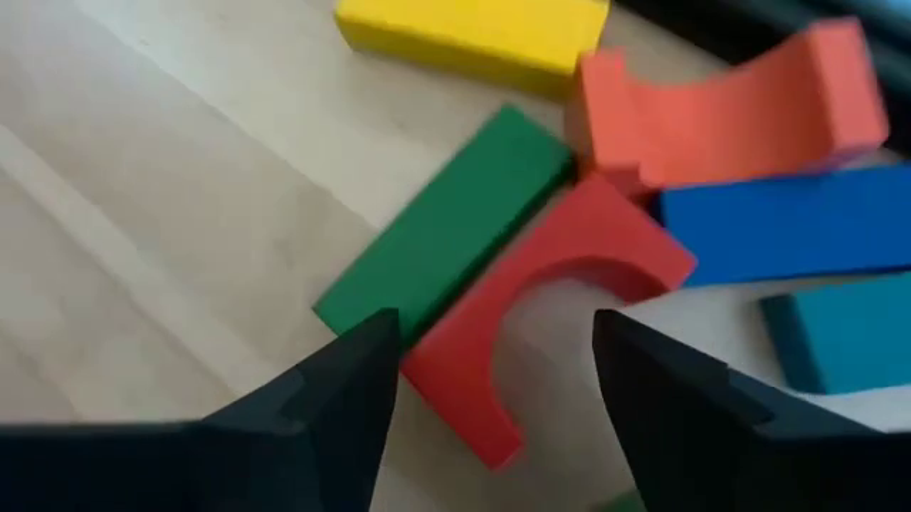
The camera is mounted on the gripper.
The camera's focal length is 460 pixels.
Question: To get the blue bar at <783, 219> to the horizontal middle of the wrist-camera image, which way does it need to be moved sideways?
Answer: left

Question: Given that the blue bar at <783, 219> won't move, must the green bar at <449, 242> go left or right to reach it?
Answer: right

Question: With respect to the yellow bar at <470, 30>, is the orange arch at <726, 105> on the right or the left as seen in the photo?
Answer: right

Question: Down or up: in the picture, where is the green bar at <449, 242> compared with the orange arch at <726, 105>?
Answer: down

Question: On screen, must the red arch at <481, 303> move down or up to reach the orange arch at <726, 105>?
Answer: up

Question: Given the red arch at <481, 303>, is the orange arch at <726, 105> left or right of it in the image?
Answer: right

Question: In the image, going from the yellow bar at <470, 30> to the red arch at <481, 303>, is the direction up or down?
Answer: down

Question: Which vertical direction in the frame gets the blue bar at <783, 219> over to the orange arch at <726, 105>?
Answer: up

